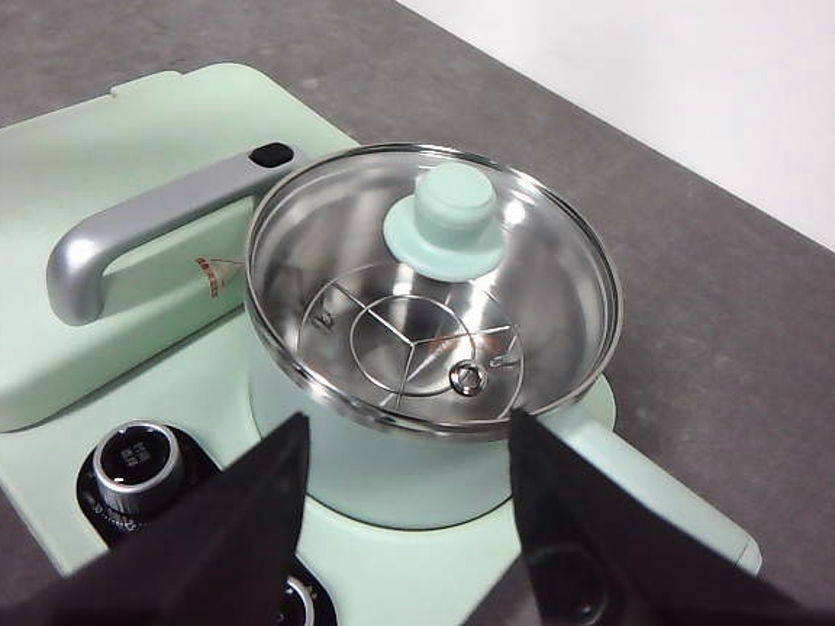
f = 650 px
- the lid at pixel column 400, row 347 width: 0.15m
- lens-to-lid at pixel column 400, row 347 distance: 0.32m
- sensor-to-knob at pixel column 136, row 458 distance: 0.27m
